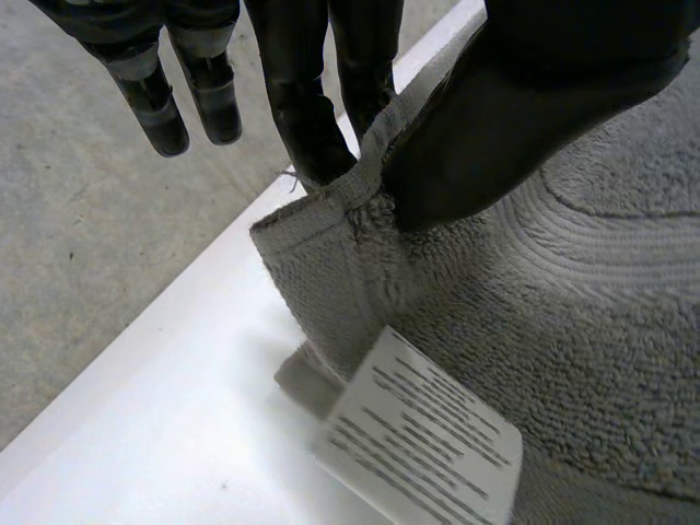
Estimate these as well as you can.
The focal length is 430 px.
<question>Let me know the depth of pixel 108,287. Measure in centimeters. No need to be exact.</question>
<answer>about 50cm</answer>
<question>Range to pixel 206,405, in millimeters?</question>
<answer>about 250mm</answer>
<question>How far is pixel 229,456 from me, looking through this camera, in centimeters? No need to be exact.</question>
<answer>about 20cm</answer>
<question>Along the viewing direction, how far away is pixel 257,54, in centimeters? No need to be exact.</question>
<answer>about 58cm</answer>
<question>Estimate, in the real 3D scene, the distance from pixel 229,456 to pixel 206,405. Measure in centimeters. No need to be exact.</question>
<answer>about 6cm</answer>
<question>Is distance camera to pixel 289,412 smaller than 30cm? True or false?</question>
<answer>true</answer>
